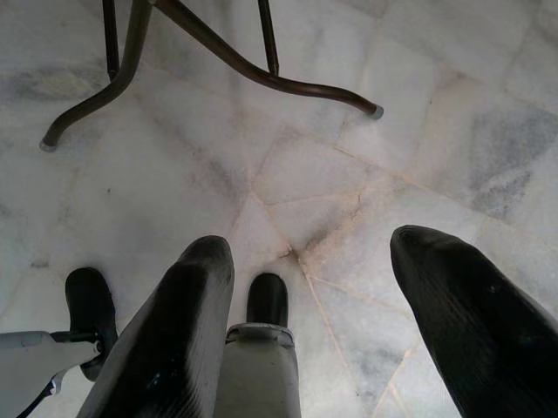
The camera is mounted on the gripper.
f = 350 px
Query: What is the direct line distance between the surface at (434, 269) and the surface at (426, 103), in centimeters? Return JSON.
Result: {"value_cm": 71.0}
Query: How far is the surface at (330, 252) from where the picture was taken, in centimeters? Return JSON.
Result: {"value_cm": 64.8}
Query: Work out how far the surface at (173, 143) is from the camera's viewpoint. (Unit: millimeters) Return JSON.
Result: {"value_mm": 674}
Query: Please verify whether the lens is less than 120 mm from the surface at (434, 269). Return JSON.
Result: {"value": true}
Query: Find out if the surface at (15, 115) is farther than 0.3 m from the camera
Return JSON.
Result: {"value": true}
